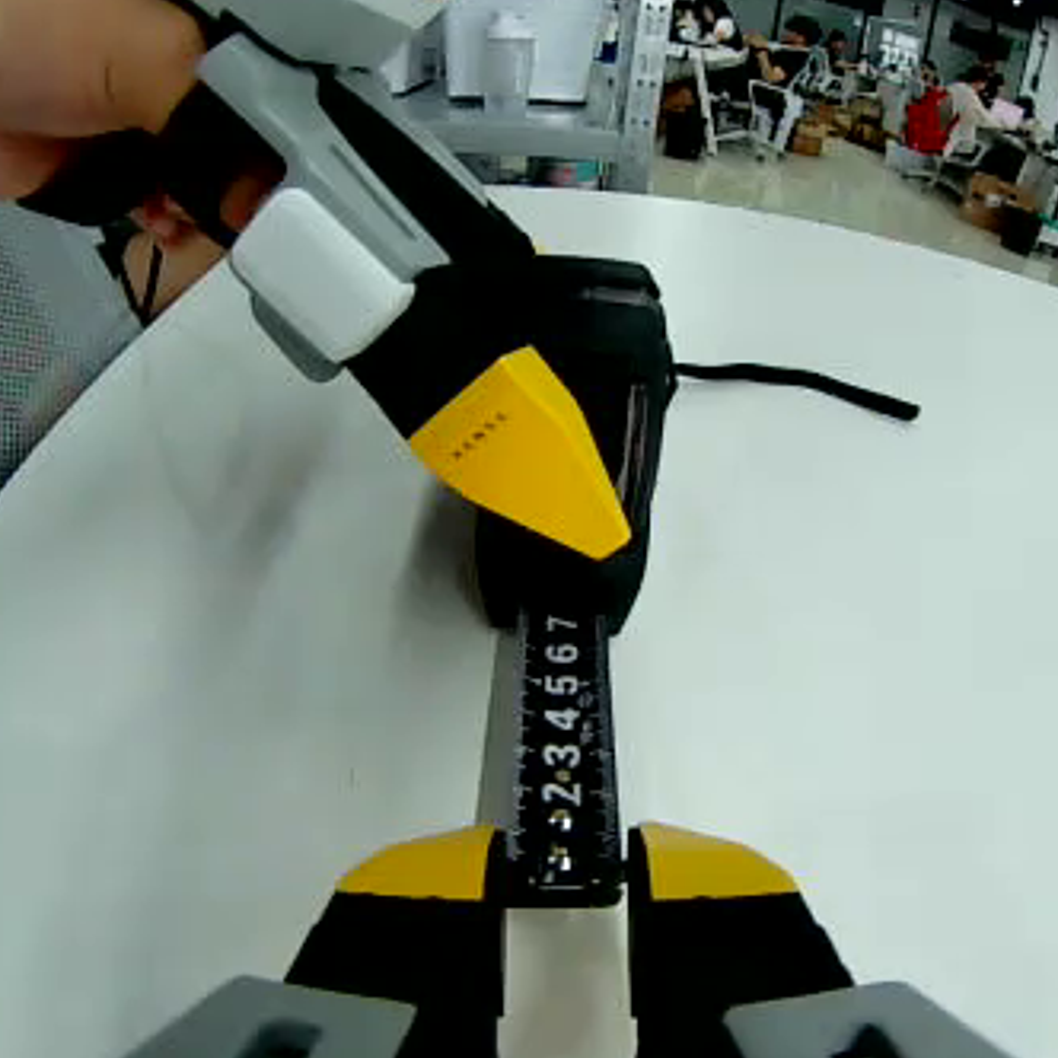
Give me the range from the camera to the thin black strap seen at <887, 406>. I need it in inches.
It's roughly 10.9 inches from the lens.
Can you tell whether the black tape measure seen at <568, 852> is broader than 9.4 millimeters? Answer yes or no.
Yes.
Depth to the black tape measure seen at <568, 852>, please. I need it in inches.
4.5 inches from the camera.
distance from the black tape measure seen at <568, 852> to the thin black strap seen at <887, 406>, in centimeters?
24.2 centimeters
